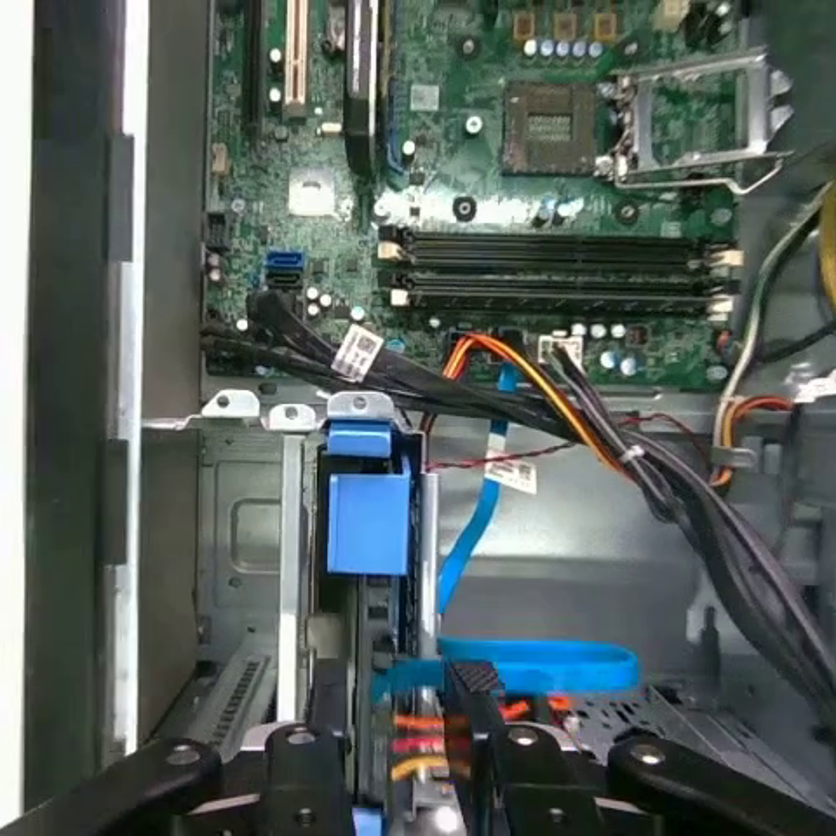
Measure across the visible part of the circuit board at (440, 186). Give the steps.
True size ≈ 24.4 cm
Edge pixels: (208, 179), (732, 197)
Apparent size = √((732 - 208)² + (197 - 179)²) = 524 px
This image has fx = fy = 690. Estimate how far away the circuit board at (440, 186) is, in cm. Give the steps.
Distance = focal length · true size / apparent size = 690 · 24.4 / 524 = 32.1 cm
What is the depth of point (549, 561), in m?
0.34
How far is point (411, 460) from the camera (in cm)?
19.5
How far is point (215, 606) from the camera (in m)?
0.34
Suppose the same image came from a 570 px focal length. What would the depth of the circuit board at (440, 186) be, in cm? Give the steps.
Distance = focal length · true size / apparent size = 570 · 24.4 / 524 = 26.5 cm
